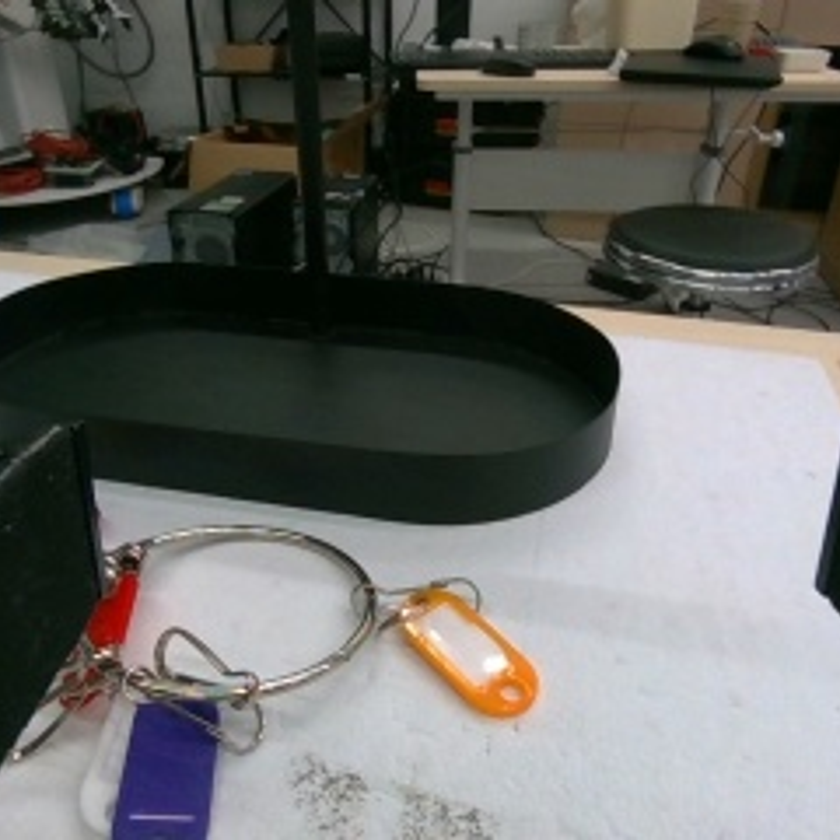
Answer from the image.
**Question:** From end to end, how long is the orange tag near (x=463, y=645) in mm? Roughly is fine. Just the number.
**Answer:** 47

**Question:** I'd like to know the distance between the black tray near (x=400, y=400) and the purple tag near (x=162, y=803). Report lengths in mm. Roughly is fine. Just the number.
**Answer:** 205

**Question:** What's the depth to the orange tag near (x=463, y=645) in mm? Roughly is fine. Just the number.
**Answer:** 223

**Question:** The black tray and the purple tag near (x=162, y=803): which of them is farther from the lens?
**Answer:** black tray

